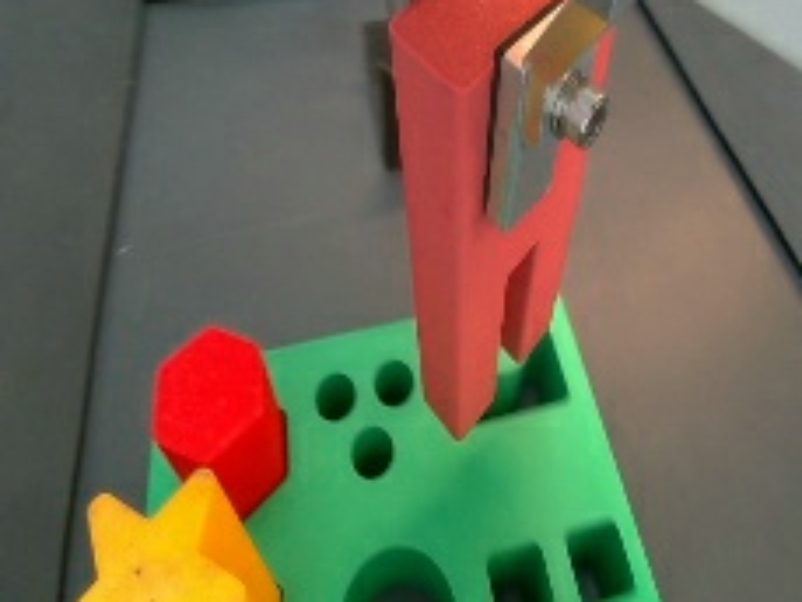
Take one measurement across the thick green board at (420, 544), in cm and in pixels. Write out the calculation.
True size ≈ 16.5 cm
Edges: (285, 586), (620, 484)
Apparent size = sqrt((620 - 285)^2 + (586 - 484)^2) = 350 px
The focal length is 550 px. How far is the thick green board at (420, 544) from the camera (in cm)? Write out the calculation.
Distance from the camera = focal length * true size / apparent size = 550 * 16.5 / 350 = 25.9 cm
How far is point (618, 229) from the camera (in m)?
0.42
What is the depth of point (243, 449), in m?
0.23
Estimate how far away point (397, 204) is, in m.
0.43
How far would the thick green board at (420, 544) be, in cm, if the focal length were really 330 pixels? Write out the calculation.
Distance from the camera = focal length * true size / apparent size = 330 * 16.5 / 350 = 15.6 cm
